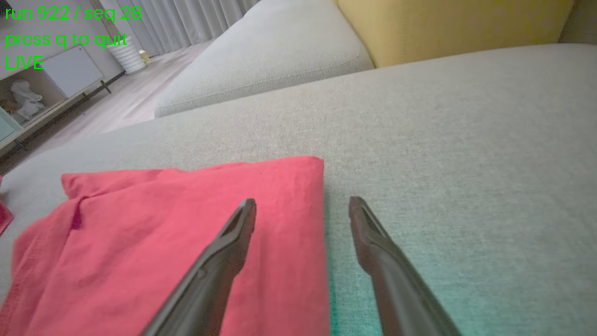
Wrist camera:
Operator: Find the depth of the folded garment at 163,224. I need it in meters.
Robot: Around 0.132 metres
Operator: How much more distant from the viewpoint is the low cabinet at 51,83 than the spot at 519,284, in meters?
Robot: Around 1.725 metres
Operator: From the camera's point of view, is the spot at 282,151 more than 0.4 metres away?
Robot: No
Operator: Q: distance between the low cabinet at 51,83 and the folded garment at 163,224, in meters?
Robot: Around 2.782 metres
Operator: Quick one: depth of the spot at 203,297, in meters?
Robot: Around 0.065 metres
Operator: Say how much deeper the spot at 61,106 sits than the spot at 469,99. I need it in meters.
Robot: Around 1.666 metres
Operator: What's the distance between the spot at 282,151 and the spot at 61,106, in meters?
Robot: Around 2.696 metres
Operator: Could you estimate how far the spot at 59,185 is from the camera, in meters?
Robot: Around 0.272 metres
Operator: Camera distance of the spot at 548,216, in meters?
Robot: Around 0.119 metres
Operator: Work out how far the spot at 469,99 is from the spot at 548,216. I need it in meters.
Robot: Around 0.130 metres
